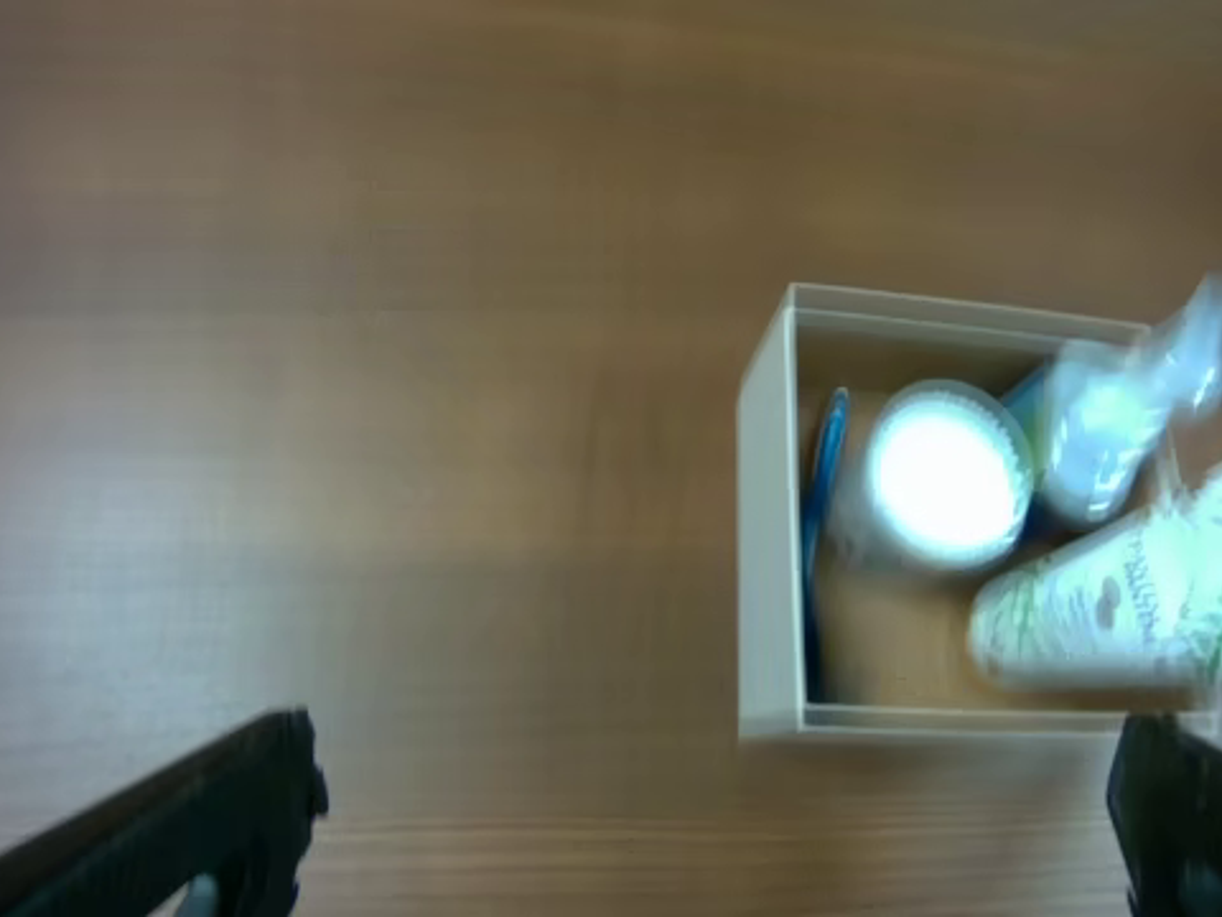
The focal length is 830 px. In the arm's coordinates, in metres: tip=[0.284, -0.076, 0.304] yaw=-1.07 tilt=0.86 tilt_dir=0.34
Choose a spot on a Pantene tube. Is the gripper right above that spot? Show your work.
Pantene tube: at (1207, 594)
Spot straight below the gripper: (591, 784)
Offset right in the image ≈ 0.206 m
Offset up in the image ≈ 0.063 m
Image right, in the arm's axes = (cos(yaw), sin(yaw)) = (cos(-1.07), sin(-1.07)) = (0.480, -0.877)
Image up, in the arm's axes = (-sin(yaw), cos(yaw)) = (0.877, 0.480)
Move = offset right × image right + offset up × image up = 0.206 × (0.480, -0.877) + 0.063 × (0.877, 0.480) = (0.154, -0.150) m
Target = tip + move = (0.284, -0.076) + (0.154, -0.150) = (0.438, -0.226) m
Length of the move = √(0.154² + (-0.150)²) = 0.215 m
Lined up (within 0.02 m)? 0.215 ≥ 0.02, so no
